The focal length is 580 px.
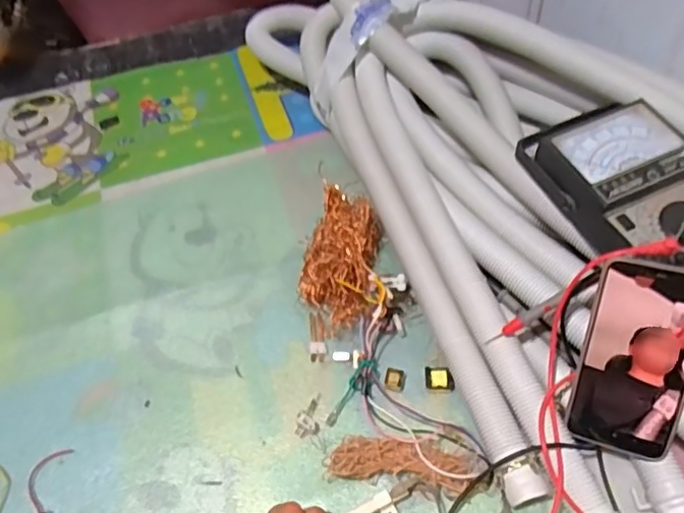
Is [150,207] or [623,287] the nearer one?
[623,287]

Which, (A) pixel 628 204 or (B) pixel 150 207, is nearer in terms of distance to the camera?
(A) pixel 628 204

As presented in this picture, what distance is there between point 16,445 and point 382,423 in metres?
0.326

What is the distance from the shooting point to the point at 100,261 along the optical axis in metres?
0.636

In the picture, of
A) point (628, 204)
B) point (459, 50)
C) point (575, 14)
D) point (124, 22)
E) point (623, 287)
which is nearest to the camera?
point (623, 287)

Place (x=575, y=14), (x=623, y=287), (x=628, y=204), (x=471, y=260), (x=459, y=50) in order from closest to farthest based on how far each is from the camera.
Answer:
(x=623, y=287) < (x=628, y=204) < (x=471, y=260) < (x=459, y=50) < (x=575, y=14)

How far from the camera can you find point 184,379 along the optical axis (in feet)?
1.791

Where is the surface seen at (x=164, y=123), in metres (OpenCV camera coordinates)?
(-0.234, -0.175, 0.762)

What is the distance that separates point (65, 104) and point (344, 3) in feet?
1.388

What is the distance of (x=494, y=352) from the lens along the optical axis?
0.497 metres

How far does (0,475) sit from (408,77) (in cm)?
53.9

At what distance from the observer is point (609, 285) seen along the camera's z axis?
0.427 metres

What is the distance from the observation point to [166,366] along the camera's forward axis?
0.553 metres

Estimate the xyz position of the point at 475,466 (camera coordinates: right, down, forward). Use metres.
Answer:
(0.108, 0.169, 0.464)

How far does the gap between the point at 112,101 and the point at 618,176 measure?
651 millimetres

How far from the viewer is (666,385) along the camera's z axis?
0.430m

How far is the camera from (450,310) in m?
0.519

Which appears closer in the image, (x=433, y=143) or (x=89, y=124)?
(x=433, y=143)

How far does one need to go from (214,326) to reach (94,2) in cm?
60.8

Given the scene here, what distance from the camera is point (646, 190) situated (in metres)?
0.473

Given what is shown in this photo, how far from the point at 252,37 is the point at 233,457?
1.763 feet

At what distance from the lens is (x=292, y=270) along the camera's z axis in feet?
1.996

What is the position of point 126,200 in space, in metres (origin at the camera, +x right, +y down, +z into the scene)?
(-0.256, -0.067, 0.688)
